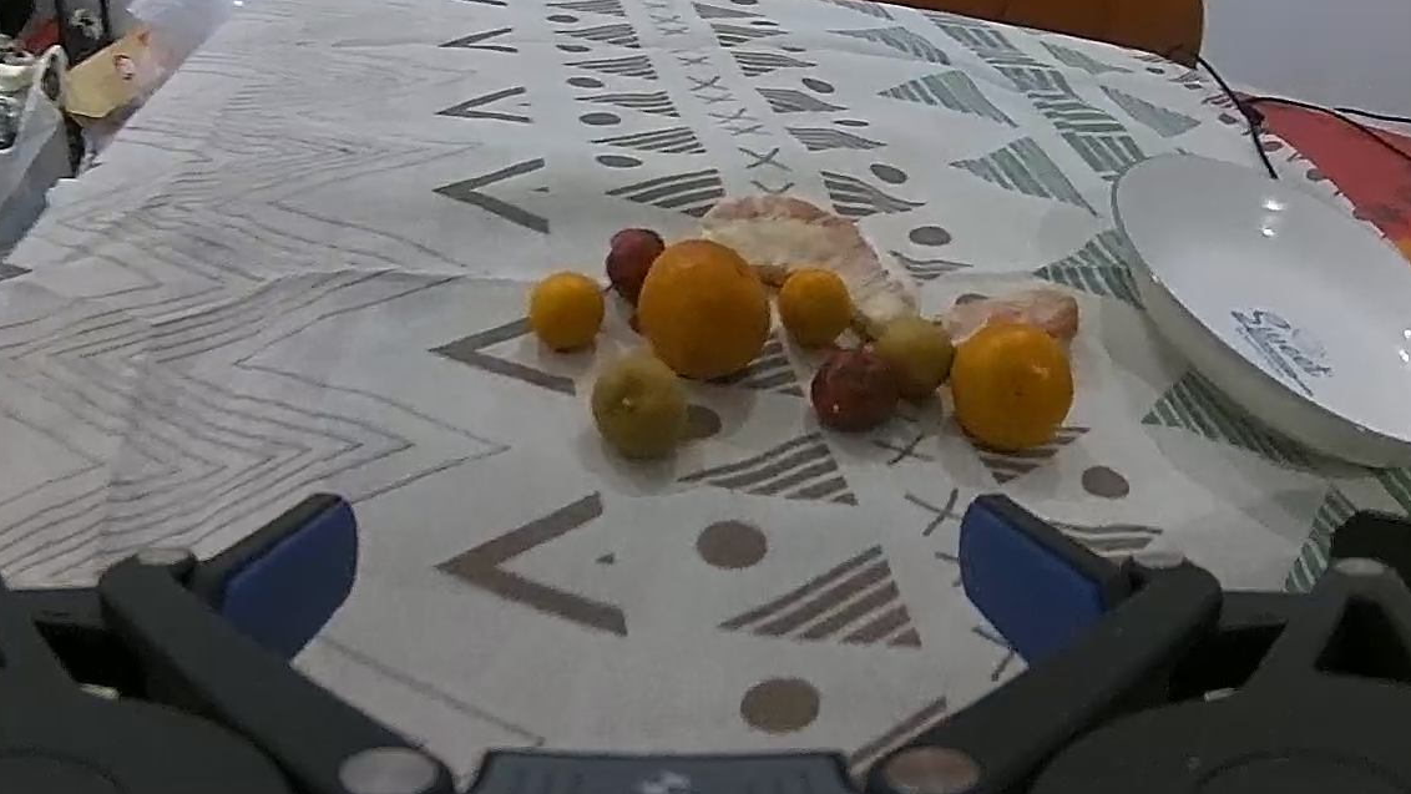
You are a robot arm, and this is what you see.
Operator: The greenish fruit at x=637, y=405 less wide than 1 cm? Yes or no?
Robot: no
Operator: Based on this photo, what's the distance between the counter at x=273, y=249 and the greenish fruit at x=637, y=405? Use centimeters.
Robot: From the counter at x=273, y=249 to the greenish fruit at x=637, y=405 it is 15 cm.
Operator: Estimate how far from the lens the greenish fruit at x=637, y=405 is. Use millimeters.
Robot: Looking through the camera, the greenish fruit at x=637, y=405 is about 245 mm away.
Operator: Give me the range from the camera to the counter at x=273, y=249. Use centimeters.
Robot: The depth of the counter at x=273, y=249 is 31 cm.
